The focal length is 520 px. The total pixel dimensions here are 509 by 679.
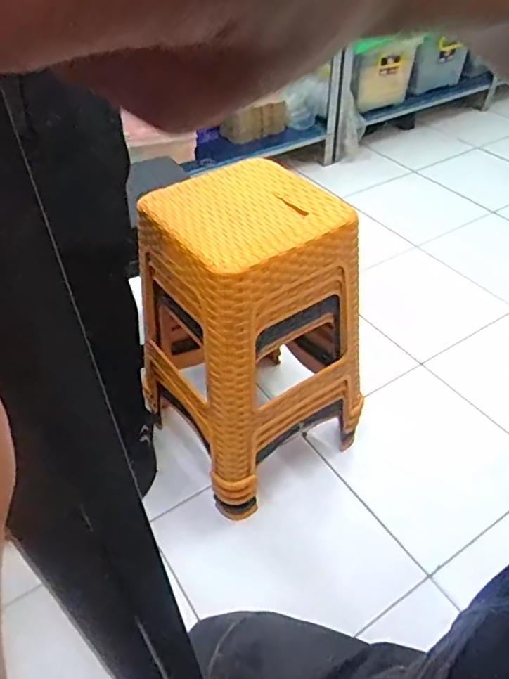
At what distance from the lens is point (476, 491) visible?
1293 millimetres

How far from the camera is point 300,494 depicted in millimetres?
1166

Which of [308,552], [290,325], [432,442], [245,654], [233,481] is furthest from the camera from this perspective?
[432,442]

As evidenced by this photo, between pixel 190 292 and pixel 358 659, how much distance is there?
54.3 centimetres

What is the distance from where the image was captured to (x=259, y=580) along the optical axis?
3.521ft

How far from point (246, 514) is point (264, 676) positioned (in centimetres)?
45.2

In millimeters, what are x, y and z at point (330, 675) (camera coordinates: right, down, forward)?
(90, 397, 618)

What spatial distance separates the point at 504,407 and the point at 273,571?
0.62 metres

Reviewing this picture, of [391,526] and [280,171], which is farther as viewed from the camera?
[391,526]

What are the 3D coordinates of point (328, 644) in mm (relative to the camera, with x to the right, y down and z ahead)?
(99, 407, 699)

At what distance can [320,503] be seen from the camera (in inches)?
45.47

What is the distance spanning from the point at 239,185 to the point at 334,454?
682 mm

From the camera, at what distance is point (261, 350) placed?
87.7 cm

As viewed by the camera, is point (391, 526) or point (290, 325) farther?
point (391, 526)

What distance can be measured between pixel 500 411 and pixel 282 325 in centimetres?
62.5

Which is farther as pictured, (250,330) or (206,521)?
(206,521)

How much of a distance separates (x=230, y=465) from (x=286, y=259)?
420 millimetres

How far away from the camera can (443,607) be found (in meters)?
1.01

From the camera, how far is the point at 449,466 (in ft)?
4.24

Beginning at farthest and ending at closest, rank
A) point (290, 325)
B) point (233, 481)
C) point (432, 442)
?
point (432, 442)
point (233, 481)
point (290, 325)

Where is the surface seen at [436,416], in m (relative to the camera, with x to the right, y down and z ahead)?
(0.435, 0.184, 1.249)

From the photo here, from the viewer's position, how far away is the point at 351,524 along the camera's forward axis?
112.5cm

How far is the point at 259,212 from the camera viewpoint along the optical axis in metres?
0.87
